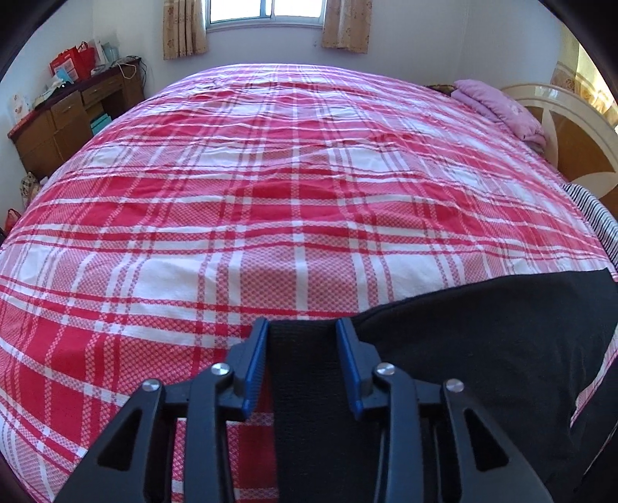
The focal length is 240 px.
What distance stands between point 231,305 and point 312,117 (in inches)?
12.21

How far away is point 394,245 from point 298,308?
0.287 ft

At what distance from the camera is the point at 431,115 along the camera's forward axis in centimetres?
44.7

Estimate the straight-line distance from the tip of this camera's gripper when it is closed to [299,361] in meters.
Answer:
0.029

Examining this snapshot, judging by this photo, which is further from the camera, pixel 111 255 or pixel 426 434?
pixel 111 255

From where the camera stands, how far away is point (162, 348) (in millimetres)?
102

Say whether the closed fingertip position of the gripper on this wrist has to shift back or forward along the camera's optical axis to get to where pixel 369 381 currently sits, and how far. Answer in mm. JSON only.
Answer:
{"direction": "back", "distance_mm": 62}

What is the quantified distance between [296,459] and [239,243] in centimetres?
12.7

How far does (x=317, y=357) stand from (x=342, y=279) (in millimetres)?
54

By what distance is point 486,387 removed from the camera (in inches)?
3.71

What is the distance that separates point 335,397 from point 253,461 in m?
0.050

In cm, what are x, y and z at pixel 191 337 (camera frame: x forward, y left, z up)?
(10.9, 5.7, -3.8)

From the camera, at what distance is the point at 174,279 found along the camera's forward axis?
0.127m

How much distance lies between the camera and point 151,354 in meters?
0.099

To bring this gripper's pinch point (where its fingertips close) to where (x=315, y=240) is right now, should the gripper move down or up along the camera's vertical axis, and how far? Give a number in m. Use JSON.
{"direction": "up", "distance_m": 0.050}

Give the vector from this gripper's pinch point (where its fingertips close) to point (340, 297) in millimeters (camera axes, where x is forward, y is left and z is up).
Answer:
(5, -23, 15)

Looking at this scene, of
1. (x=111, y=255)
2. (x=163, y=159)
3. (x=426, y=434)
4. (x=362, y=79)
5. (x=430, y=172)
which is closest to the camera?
(x=426, y=434)

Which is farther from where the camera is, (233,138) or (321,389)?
(233,138)

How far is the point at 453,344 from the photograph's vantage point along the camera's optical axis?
0.114 meters

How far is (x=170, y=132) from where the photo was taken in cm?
24.6

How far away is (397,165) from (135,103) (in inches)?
85.96

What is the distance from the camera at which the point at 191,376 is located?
0.098m

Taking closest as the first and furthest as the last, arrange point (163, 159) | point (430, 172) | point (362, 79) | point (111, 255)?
point (111, 255), point (163, 159), point (430, 172), point (362, 79)

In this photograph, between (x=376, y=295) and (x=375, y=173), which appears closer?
(x=376, y=295)

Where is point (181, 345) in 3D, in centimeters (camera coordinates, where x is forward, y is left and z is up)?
(10.6, 6.2, -4.2)

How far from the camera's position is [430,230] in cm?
17.8

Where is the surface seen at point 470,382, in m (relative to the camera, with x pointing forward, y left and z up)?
(0.097, -0.097, -0.068)
